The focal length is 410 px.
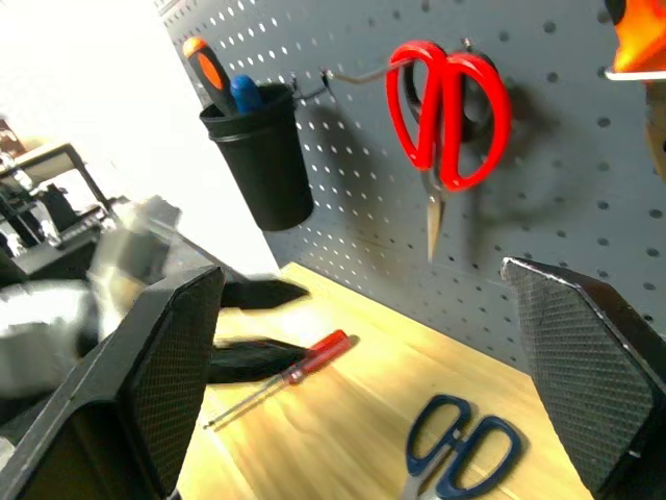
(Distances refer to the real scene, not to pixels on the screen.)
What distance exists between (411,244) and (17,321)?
0.330 meters

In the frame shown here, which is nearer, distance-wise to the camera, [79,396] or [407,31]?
[79,396]

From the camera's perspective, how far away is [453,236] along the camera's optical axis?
36.0 centimetres

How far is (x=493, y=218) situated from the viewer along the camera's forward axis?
1.010 ft

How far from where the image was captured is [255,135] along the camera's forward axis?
333 mm

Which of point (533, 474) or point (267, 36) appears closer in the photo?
point (533, 474)

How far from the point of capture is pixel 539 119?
235 millimetres

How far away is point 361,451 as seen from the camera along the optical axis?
1.175 ft

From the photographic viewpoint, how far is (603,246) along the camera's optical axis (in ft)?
0.830

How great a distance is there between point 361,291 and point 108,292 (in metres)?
0.385

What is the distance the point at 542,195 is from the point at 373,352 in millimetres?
254

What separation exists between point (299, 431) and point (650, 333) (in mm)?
382

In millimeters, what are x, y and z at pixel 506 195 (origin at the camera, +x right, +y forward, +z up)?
(126, 285, 37)

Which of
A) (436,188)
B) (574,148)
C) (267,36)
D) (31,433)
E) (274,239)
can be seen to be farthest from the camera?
(274,239)

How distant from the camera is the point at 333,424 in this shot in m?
0.393

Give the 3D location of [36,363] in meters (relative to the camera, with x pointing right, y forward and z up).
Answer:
(-0.181, 0.254, -0.072)

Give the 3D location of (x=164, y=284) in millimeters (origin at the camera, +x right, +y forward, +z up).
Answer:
(-32, 82, -7)

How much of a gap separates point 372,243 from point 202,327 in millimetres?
402

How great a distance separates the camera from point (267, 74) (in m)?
0.424

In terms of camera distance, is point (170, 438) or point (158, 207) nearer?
point (170, 438)

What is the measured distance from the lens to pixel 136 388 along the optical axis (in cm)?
6.0

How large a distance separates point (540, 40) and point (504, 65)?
0.077ft

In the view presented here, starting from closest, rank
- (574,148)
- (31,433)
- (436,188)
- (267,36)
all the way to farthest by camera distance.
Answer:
1. (31,433)
2. (574,148)
3. (436,188)
4. (267,36)
